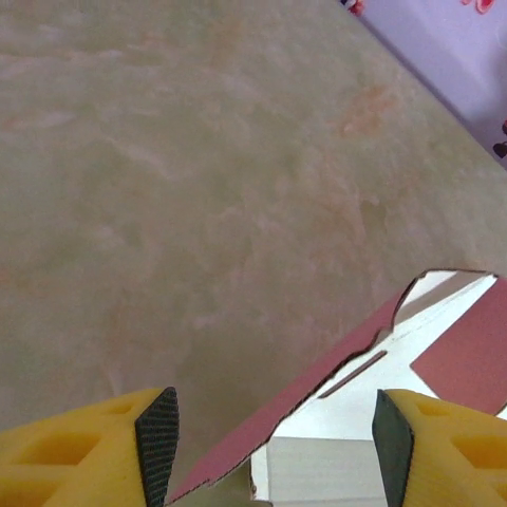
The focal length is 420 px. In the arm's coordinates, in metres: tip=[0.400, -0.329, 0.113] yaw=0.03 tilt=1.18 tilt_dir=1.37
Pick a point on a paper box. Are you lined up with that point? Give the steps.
Paper box: pixel (489, 343)
Where the gripper would land if lowered straight down: (154, 446)
Gap right in the image ≈ 0.057 m
Gap up in the image ≈ 0.015 m
Image right, in the arm's axes = (cos(yaw), sin(yaw)) = (cos(0.03), sin(0.03)) = (1.000, 0.030)
Image up, in the arm's axes = (-sin(yaw), cos(yaw)) = (-0.030, 1.000)
Move = gap right × image right + gap up × image up = 0.057 × (1.000, 0.030) + 0.015 × (-0.030, 1.000) = (0.057, 0.017) m
Goal = tip + move = (0.400, -0.329) + (0.057, 0.017) = (0.457, -0.312) m
Distance to move = √(0.057² + 0.017²) = 0.059 m
Lined up (within 0.02 m)? 0.059 ≥ 0.02, so no
